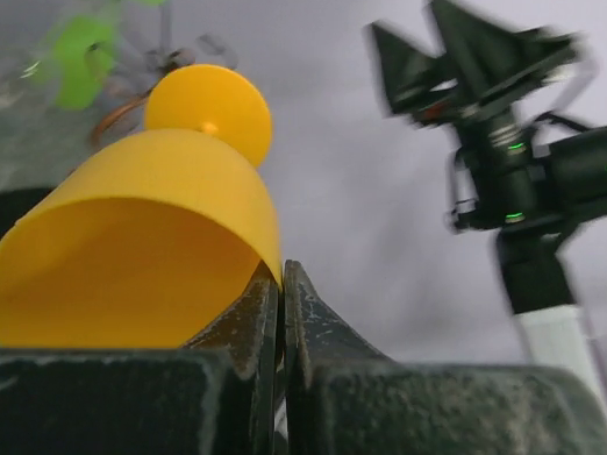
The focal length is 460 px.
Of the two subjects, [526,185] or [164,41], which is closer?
[526,185]

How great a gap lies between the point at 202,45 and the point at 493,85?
60.0 centimetres

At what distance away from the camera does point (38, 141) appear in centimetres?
68.9

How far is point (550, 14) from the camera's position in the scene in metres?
0.637

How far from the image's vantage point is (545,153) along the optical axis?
0.377 metres

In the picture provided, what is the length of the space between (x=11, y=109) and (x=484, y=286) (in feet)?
2.668

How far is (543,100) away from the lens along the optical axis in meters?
0.691

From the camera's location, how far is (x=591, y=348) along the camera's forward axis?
422 millimetres

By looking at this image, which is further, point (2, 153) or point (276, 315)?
point (2, 153)

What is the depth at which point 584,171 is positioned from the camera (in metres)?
0.364

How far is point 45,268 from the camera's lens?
0.484ft

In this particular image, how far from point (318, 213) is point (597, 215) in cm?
49.4

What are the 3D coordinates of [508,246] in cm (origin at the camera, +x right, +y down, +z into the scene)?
(18.1, 1.6, 40.8)

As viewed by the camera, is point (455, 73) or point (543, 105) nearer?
point (455, 73)

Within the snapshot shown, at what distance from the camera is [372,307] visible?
2.782 ft

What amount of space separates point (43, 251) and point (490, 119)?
0.333 meters

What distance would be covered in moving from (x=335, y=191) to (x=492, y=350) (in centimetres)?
39.1

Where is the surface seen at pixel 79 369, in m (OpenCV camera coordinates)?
(-0.017, 0.011, 0.033)

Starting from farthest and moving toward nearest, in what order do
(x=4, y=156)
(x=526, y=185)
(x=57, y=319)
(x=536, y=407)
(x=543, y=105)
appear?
(x=543, y=105)
(x=4, y=156)
(x=526, y=185)
(x=57, y=319)
(x=536, y=407)

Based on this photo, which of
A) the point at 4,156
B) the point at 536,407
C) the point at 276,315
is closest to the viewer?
the point at 536,407

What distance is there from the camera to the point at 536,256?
40.0 centimetres

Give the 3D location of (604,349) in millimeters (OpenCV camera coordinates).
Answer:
(521, 211, 809)

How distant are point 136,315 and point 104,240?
0.102ft
